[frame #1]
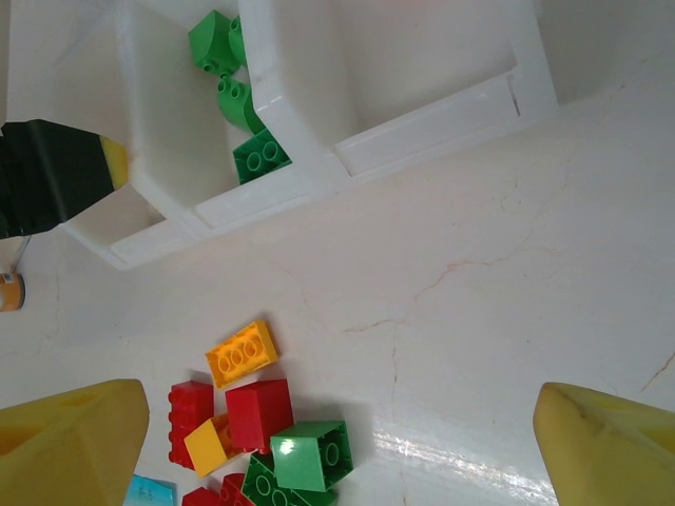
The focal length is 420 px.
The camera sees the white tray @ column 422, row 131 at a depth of 20.3cm.
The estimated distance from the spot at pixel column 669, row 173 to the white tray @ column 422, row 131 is 10.9cm.
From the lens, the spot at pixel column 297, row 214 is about 29.7cm away.
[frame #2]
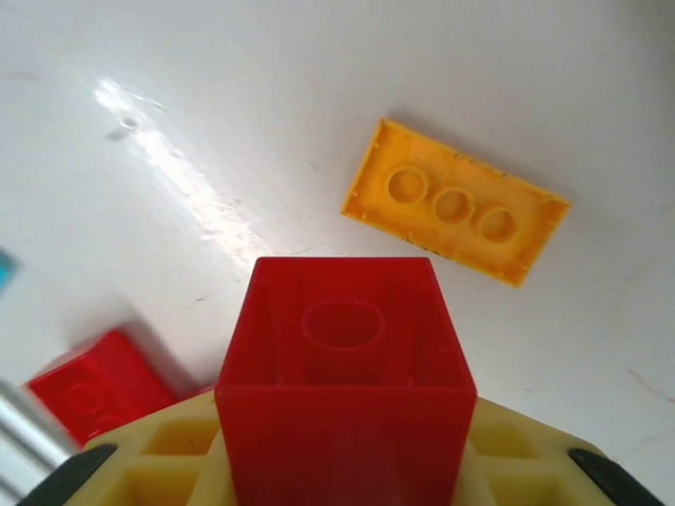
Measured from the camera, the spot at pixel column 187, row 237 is 15.0cm away.
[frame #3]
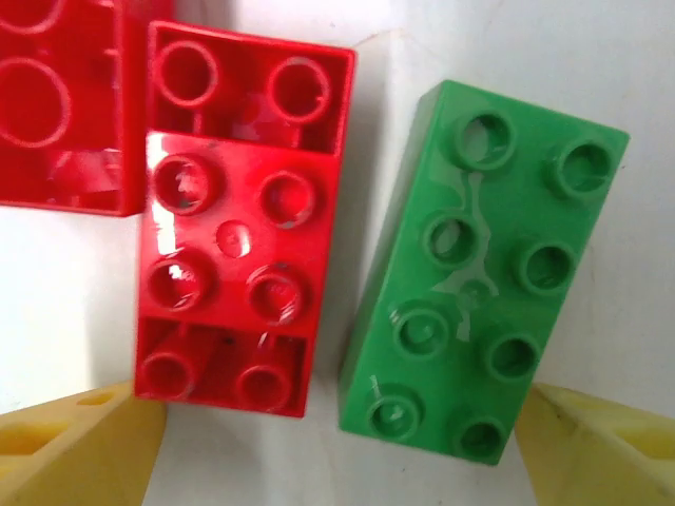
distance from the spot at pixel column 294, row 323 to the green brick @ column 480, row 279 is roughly 3.1cm
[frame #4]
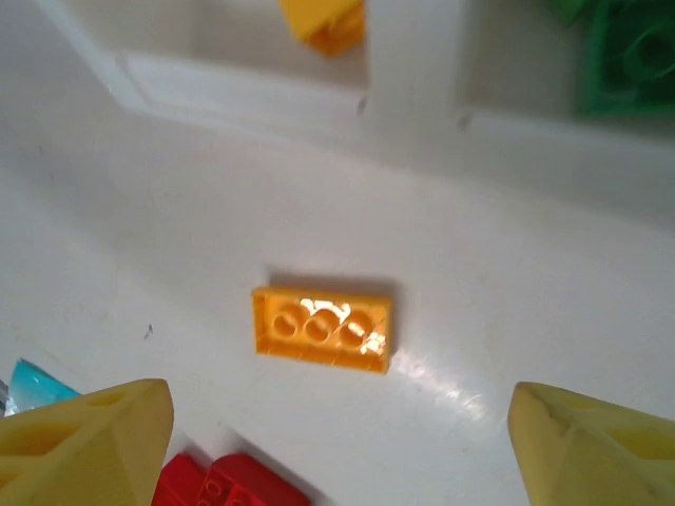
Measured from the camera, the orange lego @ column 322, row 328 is 18.6cm away.
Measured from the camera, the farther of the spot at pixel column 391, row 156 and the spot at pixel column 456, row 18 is the spot at pixel column 391, row 156.
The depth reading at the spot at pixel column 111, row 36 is 14.9cm.
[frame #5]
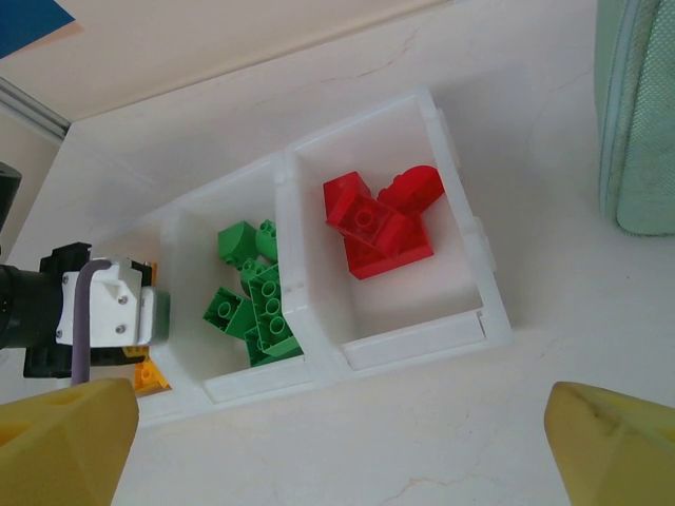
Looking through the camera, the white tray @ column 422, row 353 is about 26.0cm away.
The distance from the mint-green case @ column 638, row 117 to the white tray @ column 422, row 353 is 16.6cm.
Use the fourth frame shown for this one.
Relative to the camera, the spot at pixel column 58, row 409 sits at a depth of 7.5cm.
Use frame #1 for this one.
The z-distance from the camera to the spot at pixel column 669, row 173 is 18.0cm.
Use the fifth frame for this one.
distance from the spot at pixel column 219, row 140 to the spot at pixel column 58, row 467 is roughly 48.9cm
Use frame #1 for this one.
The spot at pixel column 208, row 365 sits 32.7cm from the camera.
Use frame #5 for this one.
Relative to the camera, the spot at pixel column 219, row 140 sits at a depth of 51.6cm.
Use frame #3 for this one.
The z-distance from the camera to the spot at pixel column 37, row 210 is 8.6cm.
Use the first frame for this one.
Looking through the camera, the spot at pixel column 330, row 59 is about 25.0cm away.
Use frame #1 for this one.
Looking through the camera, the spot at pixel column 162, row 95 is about 29.1cm away.
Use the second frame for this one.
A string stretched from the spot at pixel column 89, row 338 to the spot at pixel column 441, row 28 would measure 17.3cm.
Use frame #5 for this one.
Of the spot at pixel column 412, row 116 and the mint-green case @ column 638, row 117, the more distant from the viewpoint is the spot at pixel column 412, row 116.
